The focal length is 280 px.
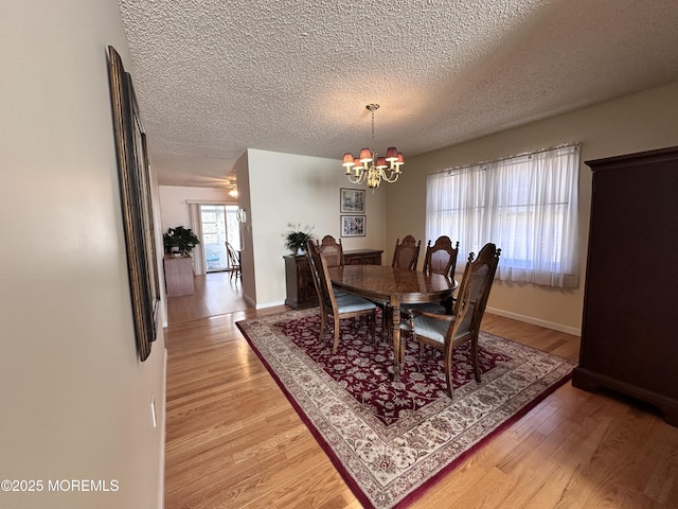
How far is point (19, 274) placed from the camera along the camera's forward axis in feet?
1.05

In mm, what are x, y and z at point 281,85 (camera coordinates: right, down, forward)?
(-473, -1385, 2279)

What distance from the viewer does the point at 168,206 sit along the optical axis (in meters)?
7.11

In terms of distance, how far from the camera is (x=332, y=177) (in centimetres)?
490

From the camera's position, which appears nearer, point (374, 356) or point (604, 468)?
point (604, 468)

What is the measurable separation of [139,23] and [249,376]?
252cm

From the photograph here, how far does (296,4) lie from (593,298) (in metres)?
2.79

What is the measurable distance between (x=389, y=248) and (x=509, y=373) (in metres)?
3.51

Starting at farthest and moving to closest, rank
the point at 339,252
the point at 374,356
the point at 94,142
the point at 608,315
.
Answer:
1. the point at 339,252
2. the point at 374,356
3. the point at 608,315
4. the point at 94,142

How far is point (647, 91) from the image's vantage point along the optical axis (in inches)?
99.5

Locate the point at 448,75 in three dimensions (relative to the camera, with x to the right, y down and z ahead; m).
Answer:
(0.87, -1.42, 2.21)

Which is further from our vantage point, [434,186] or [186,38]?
[434,186]

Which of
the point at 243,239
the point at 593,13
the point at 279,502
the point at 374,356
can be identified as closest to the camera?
the point at 279,502

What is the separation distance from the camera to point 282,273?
4547mm

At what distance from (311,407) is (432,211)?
3600mm

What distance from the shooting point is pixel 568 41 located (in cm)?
183

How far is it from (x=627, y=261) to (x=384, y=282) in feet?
5.68

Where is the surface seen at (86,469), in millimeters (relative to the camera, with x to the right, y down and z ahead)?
(-428, 364, 471)

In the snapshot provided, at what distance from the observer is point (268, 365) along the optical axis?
2.56 metres

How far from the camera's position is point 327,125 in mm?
3229

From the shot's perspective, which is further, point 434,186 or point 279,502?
point 434,186

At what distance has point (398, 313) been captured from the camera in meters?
2.22

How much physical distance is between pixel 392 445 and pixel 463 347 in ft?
5.22
